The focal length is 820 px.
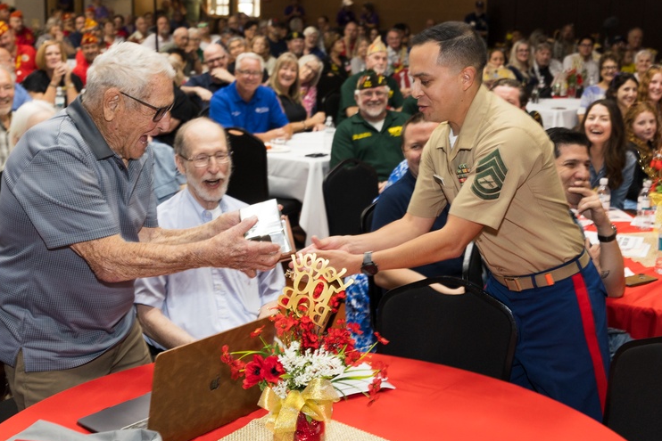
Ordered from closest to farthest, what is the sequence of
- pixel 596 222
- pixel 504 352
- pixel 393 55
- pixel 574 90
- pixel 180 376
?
pixel 180 376 → pixel 504 352 → pixel 596 222 → pixel 574 90 → pixel 393 55

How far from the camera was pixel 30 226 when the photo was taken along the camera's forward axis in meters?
2.22

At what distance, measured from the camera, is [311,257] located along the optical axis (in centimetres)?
189

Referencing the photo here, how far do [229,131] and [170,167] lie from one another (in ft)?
2.66

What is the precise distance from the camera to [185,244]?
2.25 metres

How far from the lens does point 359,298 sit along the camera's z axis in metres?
3.10

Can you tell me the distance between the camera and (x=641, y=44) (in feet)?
50.7

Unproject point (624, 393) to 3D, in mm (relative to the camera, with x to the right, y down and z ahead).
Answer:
(823, 485, 2315)

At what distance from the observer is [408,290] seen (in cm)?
278

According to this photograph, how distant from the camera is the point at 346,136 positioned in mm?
5726

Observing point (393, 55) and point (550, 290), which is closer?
point (550, 290)

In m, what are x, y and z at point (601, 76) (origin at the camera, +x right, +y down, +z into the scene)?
(3.00, -1.60, 9.06)

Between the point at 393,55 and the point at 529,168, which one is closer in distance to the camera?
the point at 529,168

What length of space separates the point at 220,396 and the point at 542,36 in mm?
13296

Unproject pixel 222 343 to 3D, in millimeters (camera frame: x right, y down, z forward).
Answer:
(-251, 285, 1907)

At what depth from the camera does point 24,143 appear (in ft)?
7.20

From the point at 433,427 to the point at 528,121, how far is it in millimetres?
1041

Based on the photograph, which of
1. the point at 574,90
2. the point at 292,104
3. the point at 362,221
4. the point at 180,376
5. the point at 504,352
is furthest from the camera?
the point at 574,90

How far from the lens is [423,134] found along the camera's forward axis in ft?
11.9

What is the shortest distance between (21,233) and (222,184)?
3.44 ft

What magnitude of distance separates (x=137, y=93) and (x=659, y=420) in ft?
5.41

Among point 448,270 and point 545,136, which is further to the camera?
point 448,270

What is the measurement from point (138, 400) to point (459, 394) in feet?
2.83
